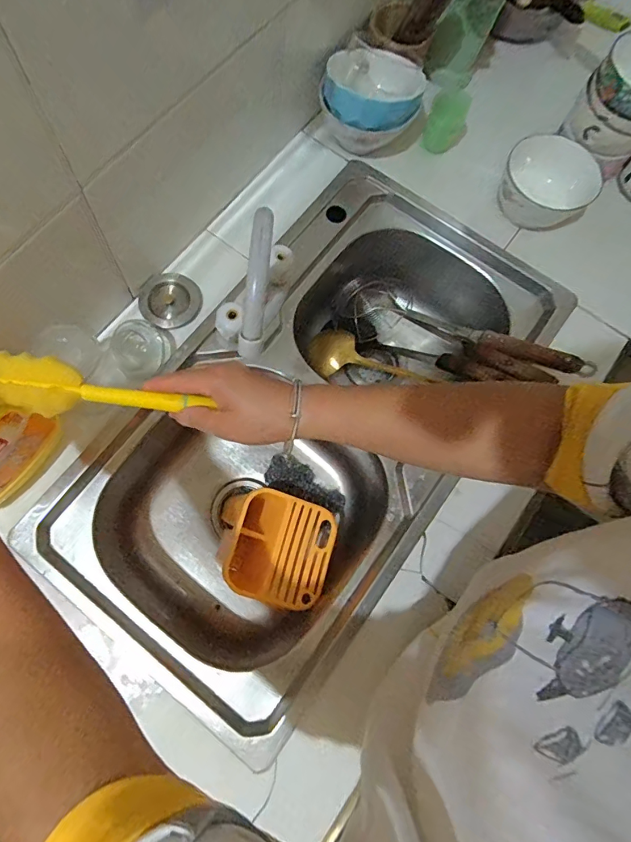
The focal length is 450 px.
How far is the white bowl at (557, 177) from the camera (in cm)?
65.0
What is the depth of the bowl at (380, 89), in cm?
64.4
